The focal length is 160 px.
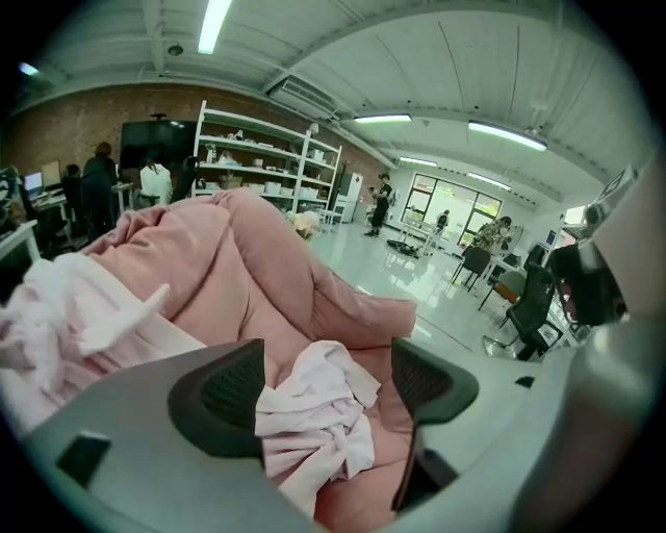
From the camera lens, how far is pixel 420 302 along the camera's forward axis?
194.0cm

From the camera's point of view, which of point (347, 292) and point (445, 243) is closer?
point (347, 292)

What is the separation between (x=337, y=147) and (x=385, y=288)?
450.4cm

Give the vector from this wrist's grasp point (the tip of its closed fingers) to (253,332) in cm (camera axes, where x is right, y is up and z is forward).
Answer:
(-16.8, -8.8, 17.5)

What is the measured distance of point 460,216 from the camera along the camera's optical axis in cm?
519.2

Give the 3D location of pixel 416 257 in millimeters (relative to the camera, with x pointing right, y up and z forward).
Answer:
(2156, 138, 3720)

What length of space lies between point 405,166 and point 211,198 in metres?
7.781

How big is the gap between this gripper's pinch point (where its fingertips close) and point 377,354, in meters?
0.495

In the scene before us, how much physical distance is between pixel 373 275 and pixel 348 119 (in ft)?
13.164

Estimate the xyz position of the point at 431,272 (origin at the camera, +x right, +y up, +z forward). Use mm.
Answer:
(2163, -200, 3094)

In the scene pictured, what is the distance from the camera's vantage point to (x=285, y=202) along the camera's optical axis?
385.4 cm

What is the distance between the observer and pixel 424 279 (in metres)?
2.674

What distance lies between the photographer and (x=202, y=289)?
0.190m

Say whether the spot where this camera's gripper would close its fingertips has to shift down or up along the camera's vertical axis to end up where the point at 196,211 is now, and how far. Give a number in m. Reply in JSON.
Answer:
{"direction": "up", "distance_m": 0.140}

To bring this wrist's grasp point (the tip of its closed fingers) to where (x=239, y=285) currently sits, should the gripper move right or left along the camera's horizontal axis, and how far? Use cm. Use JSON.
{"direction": "left", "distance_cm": 17.8}

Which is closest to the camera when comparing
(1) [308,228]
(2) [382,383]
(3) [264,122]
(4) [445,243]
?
(2) [382,383]

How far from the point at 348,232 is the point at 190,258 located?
4.466 metres

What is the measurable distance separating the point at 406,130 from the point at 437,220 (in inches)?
141.87

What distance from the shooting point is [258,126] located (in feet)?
7.727

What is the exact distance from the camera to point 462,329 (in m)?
1.511

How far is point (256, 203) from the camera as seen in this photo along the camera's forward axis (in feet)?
1.120

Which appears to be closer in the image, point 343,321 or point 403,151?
point 343,321

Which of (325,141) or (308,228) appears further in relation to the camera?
(325,141)

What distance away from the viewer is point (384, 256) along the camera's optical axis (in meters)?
3.294

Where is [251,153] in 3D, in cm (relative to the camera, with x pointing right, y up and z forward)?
(-175.5, 238.6, 279.2)

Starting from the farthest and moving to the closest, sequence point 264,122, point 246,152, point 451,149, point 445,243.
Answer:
point 445,243, point 451,149, point 246,152, point 264,122

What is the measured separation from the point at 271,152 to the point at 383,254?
331.9 centimetres
